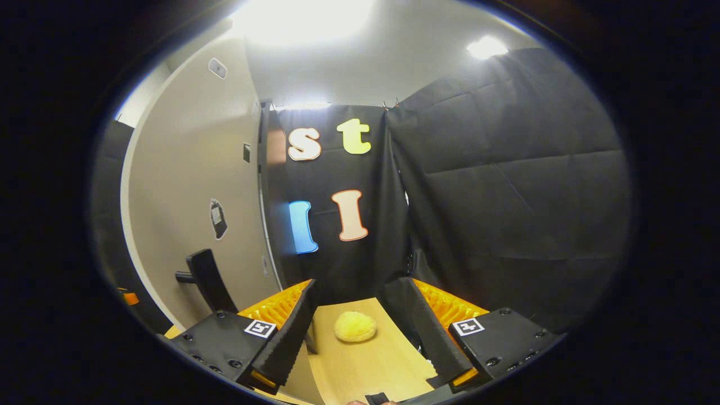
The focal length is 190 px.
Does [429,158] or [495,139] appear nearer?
[495,139]

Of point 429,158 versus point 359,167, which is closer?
point 429,158

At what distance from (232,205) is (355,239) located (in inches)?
32.36

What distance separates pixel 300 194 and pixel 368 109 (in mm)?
819

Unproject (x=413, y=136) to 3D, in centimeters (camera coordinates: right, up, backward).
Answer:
(28.2, 43.6, -88.4)

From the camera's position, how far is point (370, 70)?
107.0 centimetres

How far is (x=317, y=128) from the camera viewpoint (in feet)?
3.18

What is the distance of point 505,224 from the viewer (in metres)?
0.47

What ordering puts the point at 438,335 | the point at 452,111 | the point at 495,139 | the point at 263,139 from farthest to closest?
the point at 452,111 → the point at 495,139 → the point at 263,139 → the point at 438,335

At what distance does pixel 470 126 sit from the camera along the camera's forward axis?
56.4 cm

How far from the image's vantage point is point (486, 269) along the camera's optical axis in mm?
521

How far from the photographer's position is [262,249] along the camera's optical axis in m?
0.31

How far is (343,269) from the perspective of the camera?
3.141 ft

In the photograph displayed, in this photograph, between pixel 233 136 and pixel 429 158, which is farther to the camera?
pixel 429 158

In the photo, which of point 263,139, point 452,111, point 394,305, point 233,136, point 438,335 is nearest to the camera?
point 438,335

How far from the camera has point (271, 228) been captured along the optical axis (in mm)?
351

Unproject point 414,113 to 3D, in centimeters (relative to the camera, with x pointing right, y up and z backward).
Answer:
(30.2, 59.9, -85.8)

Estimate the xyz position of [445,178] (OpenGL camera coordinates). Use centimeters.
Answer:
(36.6, 13.9, -71.1)

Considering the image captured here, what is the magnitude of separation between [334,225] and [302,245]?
0.21 metres

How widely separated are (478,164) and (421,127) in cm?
40.8

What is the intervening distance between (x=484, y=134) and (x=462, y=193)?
287 millimetres

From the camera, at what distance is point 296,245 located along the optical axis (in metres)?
0.85

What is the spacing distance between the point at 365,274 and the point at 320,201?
548 millimetres
